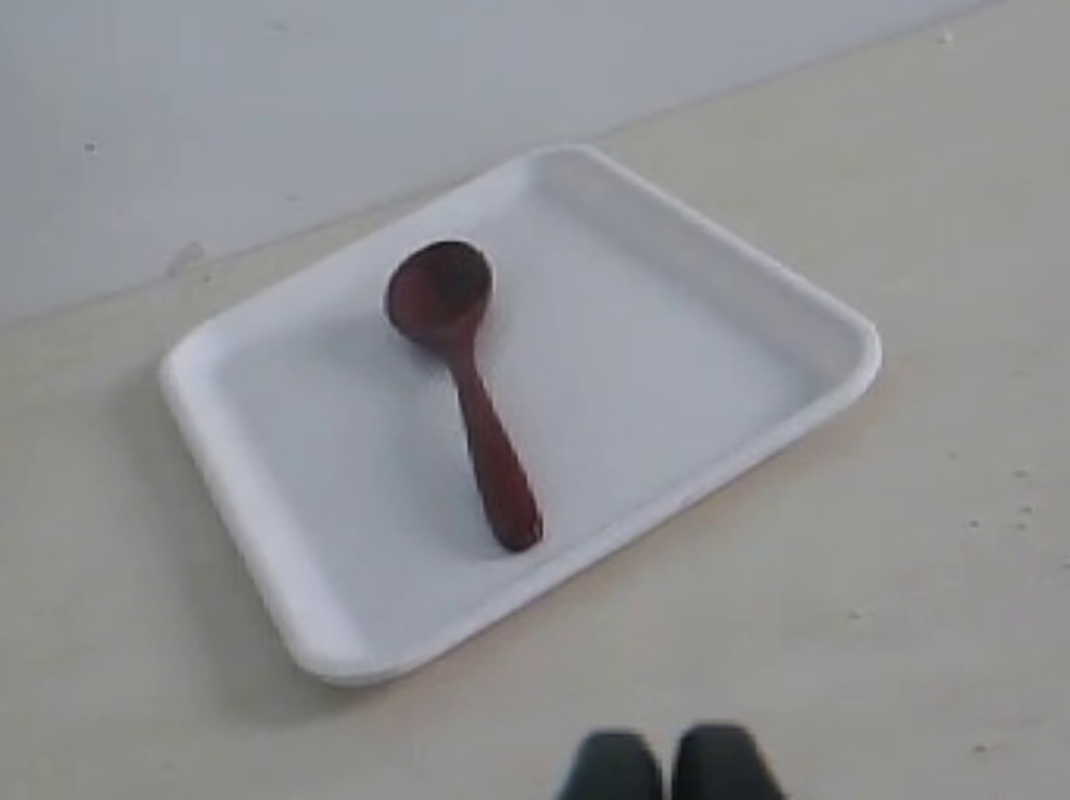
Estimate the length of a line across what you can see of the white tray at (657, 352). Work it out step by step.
Actual size ≈ 19.9 cm
Edges: (235, 536), (756, 253)
Size in pixels = sqrt((756 - 235)^2 + (536 - 253)^2) = 593 px
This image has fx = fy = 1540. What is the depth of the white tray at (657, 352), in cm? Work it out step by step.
Distance from the camera = focal length * actual size / size in pixels = 1540 * 19.9 / 593 = 51.7 cm
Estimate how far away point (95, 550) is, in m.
0.53
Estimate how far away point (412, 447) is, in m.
0.52
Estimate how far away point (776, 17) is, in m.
0.66
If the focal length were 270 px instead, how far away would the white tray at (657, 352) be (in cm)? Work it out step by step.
Distance from the camera = focal length * actual size / size in pixels = 270 * 19.9 / 593 = 9.1 cm
